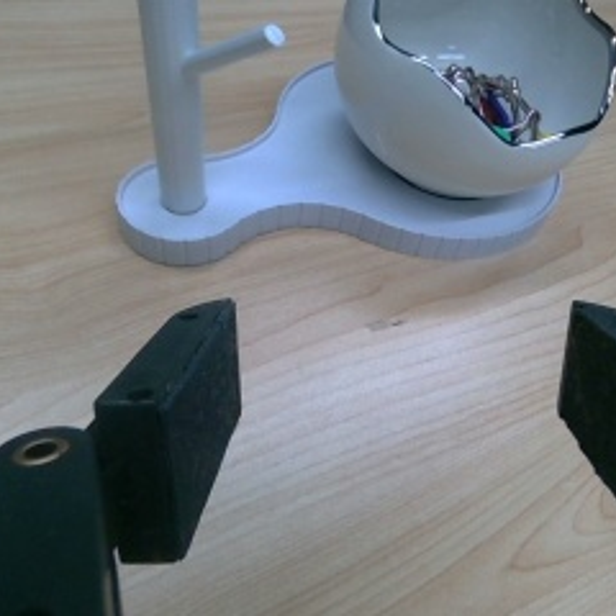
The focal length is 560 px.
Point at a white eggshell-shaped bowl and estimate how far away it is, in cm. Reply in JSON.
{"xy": [540, 42], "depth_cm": 30.0}
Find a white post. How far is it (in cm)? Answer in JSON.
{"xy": [178, 57], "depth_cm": 19.6}
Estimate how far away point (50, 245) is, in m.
0.244
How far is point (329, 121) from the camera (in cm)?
31.3
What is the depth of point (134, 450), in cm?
6.8
